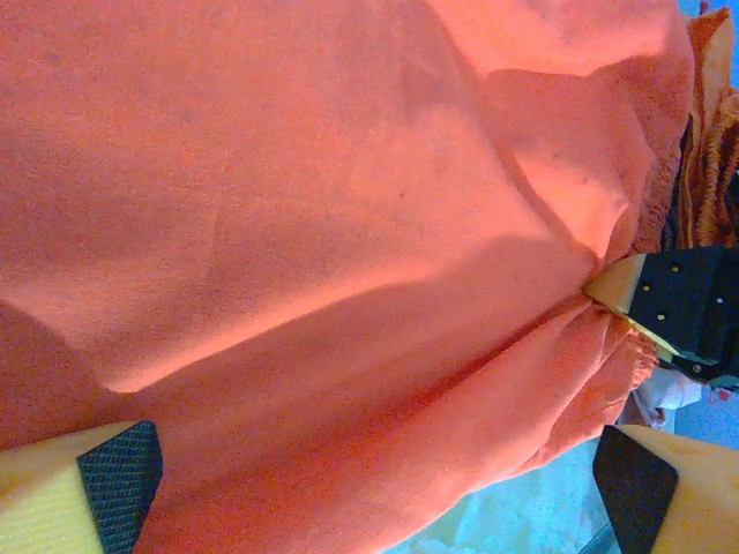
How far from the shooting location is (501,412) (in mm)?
181

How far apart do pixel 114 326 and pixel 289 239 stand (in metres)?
0.048

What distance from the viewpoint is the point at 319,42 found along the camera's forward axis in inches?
5.10

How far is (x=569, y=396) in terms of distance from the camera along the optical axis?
8.30 inches

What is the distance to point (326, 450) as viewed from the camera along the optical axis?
0.134 m

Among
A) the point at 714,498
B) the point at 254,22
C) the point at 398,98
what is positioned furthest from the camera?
the point at 398,98

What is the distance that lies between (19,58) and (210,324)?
0.064 m

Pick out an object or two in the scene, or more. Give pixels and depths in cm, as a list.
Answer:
- cloth [346, 231]: 13.7 cm

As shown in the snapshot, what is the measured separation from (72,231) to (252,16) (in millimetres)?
70

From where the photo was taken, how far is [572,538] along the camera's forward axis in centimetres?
30.5

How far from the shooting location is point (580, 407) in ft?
0.779

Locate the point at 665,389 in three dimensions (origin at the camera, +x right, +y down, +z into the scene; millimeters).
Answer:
(237, 90, 359)

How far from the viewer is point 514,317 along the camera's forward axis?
207 mm

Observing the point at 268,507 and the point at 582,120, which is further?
the point at 582,120

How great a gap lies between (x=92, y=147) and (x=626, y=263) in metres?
0.254

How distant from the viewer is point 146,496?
0.315 ft

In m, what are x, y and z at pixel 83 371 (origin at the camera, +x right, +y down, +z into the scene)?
(-0.058, 0.019, 0.091)
